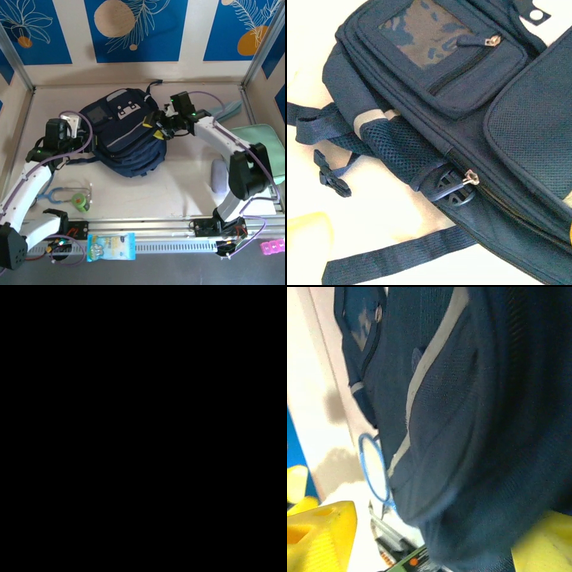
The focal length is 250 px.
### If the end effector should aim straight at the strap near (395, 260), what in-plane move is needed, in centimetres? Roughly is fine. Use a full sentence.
In the plane perpendicular to the gripper's axis, the tool must move to align with the strap near (395, 260) by 5 centimeters left and 14 centimeters down.

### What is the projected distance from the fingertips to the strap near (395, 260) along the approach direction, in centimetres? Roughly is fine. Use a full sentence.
Moving straight along its axis, the tool tip reaches the level of the strap near (395, 260) after 9 centimeters.

